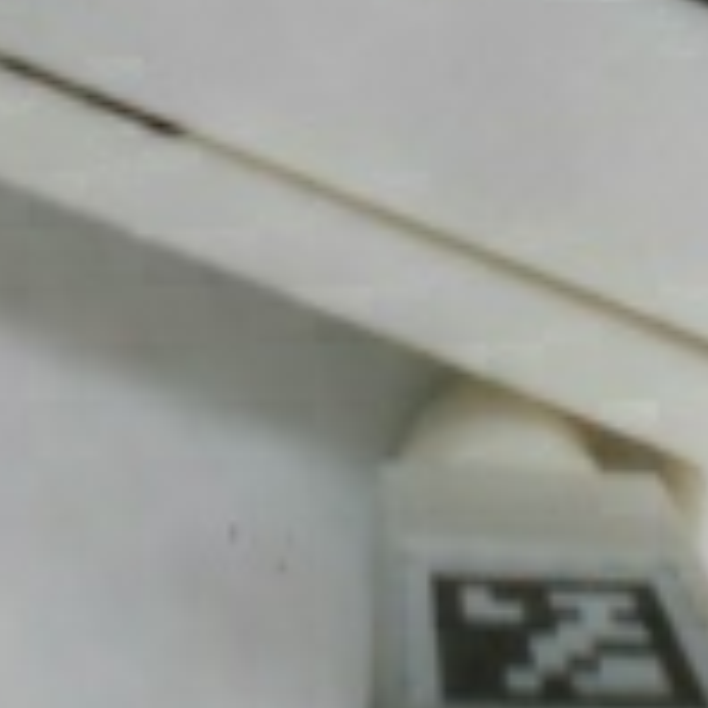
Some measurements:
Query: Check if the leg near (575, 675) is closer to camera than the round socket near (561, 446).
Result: Yes.
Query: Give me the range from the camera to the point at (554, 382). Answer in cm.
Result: 12.4 cm.
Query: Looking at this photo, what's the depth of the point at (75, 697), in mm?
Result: 158 mm.
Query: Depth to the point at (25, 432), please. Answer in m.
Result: 0.155 m.
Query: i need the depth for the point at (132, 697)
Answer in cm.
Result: 15.8 cm.
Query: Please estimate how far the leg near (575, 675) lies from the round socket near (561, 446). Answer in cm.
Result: 4.9 cm.
